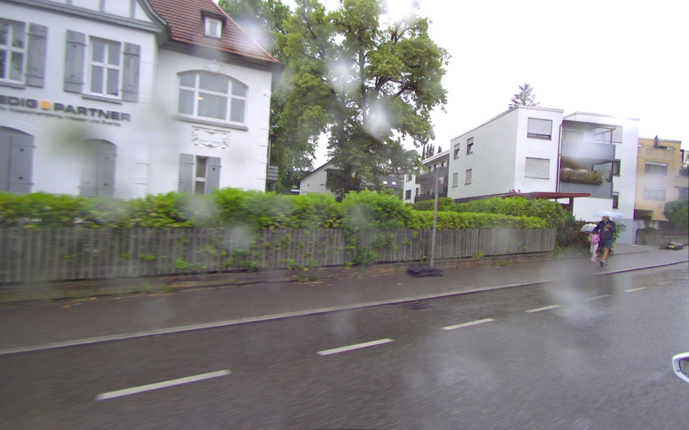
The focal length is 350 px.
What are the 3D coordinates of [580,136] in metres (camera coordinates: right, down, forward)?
(18.87, -6.29, 28.59)

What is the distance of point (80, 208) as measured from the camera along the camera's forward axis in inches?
225

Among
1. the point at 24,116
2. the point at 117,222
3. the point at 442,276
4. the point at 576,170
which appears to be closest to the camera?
the point at 117,222

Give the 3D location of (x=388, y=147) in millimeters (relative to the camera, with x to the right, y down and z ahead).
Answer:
(3110, -5155, 26932)

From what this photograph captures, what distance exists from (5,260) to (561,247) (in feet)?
51.7

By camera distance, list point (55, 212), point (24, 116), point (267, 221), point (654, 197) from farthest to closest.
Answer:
1. point (654, 197)
2. point (24, 116)
3. point (267, 221)
4. point (55, 212)

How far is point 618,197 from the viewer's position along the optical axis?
31.0 meters

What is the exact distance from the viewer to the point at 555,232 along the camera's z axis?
1372cm

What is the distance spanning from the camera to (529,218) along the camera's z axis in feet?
41.0

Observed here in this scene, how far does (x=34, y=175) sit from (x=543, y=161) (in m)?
28.8

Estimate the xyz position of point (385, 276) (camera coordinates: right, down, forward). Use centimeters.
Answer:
(94, 137, 863)

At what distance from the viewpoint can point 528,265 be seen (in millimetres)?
10838

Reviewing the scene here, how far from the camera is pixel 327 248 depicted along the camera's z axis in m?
7.99

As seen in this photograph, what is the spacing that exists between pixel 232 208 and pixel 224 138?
9.12 m

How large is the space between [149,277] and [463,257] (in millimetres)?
7960

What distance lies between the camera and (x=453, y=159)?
35337 millimetres

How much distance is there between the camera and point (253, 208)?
23.3 feet

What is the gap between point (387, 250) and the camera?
8893 millimetres

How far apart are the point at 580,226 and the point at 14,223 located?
16.3m

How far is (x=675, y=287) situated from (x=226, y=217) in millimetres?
10284

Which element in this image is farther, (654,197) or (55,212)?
(654,197)

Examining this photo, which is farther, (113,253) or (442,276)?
(442,276)

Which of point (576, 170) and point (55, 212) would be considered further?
point (576, 170)
